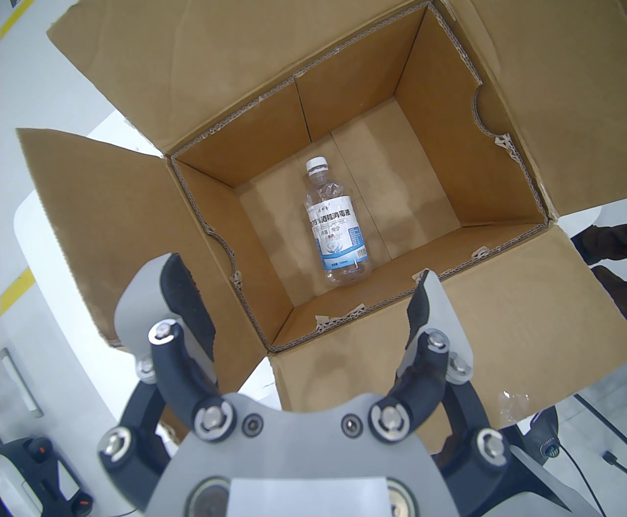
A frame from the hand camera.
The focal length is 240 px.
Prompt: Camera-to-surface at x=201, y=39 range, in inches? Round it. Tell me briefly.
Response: The depth of the surface at x=201, y=39 is 7 inches.

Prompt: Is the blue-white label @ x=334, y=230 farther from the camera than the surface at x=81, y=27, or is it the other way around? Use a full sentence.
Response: Checking the blue-white label @ x=334, y=230 against the surface at x=81, y=27, the farther from the camera turns out to be the blue-white label @ x=334, y=230.

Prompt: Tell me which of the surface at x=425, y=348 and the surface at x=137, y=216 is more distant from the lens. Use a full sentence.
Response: Between the surface at x=425, y=348 and the surface at x=137, y=216, the one lying at greater depth is the surface at x=137, y=216.

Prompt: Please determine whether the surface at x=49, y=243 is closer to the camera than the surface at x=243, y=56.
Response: No

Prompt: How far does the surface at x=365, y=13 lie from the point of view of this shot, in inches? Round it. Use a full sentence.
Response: The surface at x=365, y=13 has a depth from the camera of 8 inches.

